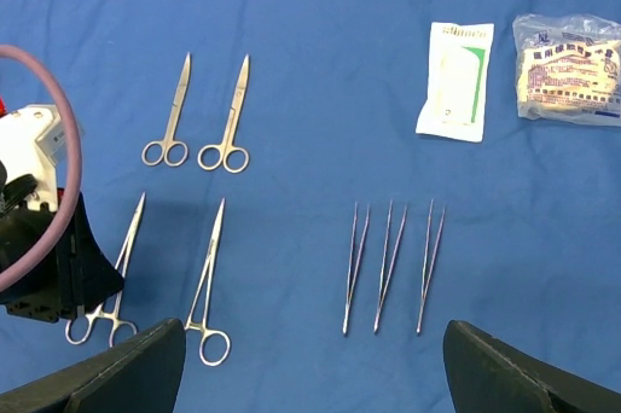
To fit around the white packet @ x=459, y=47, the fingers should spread 0.052 metres.
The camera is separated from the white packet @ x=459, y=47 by 0.459 metres.
